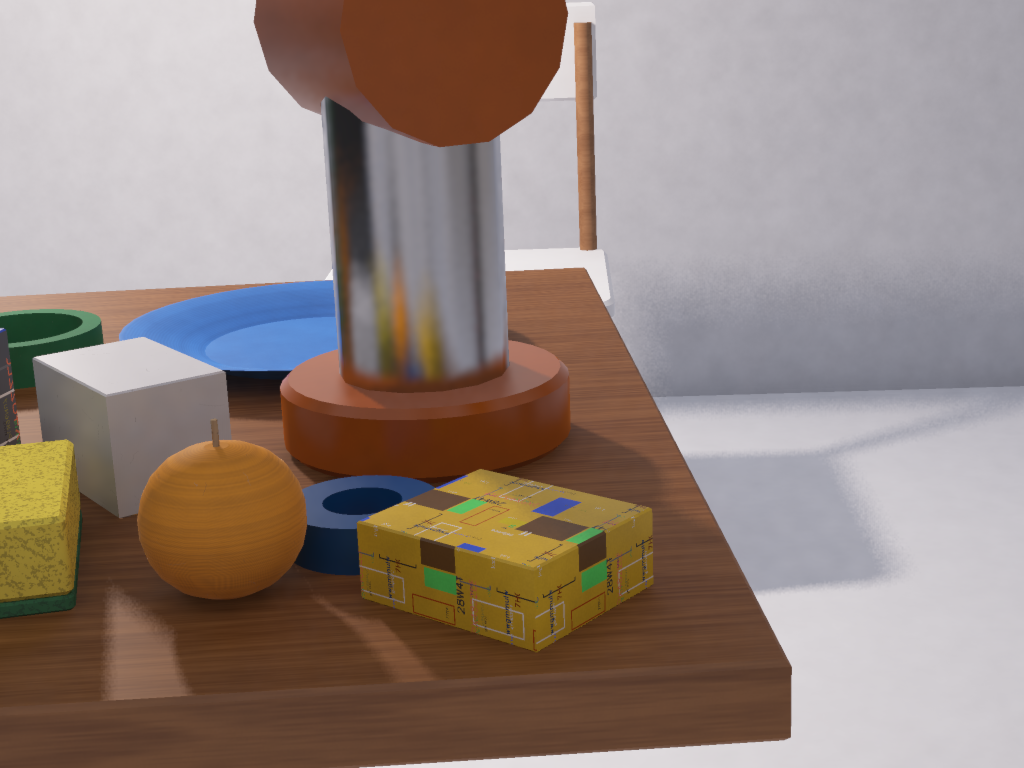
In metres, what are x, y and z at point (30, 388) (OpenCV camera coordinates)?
(-0.269, 0.003, 0.892)

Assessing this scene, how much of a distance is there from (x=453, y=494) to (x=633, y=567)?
7.5 centimetres

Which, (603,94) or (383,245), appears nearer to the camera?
(383,245)

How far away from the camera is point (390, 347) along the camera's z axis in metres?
0.723

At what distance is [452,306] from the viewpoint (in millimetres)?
719

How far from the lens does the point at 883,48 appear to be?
317.6 centimetres

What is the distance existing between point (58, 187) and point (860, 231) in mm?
1655

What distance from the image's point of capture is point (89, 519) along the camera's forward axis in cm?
68.4

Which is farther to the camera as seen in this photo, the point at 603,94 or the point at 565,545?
the point at 603,94

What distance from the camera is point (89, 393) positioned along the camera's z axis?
0.682m

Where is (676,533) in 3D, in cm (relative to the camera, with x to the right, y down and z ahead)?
(6.6, 6.0, 64.1)

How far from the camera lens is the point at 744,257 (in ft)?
10.823

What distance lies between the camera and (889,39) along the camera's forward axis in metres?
3.171

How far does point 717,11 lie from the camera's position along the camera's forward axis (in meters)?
3.165

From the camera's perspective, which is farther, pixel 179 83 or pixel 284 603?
pixel 179 83

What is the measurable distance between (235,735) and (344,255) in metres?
0.268

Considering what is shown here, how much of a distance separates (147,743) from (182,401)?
201 mm
